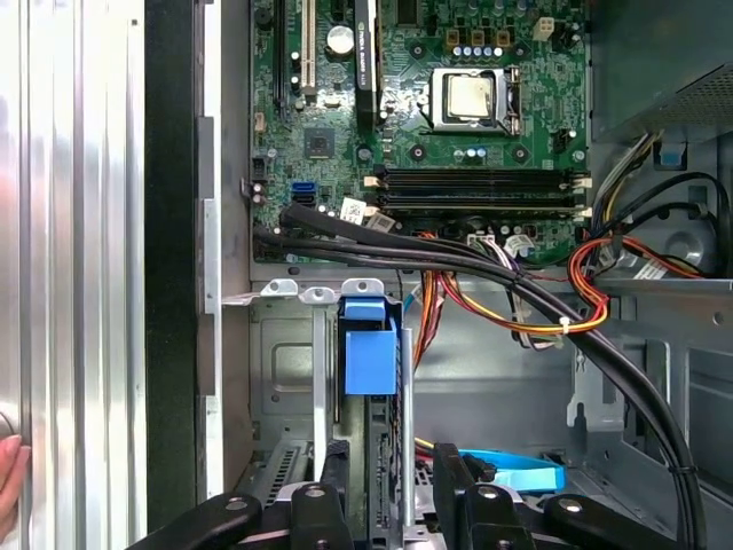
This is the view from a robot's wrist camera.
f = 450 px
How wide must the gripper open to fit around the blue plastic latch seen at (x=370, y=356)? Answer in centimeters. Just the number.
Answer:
2.1
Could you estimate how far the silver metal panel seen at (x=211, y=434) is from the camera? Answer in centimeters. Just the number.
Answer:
17.6
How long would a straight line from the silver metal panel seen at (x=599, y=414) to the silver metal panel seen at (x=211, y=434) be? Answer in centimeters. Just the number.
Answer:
24.1
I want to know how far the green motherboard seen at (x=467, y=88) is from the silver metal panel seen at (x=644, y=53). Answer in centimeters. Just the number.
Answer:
11.0
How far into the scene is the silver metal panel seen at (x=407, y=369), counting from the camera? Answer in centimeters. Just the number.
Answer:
19.8
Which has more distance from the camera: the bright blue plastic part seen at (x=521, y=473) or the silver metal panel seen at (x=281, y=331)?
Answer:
silver metal panel
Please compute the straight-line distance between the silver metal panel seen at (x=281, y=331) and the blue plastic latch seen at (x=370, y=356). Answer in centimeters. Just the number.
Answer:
16.7
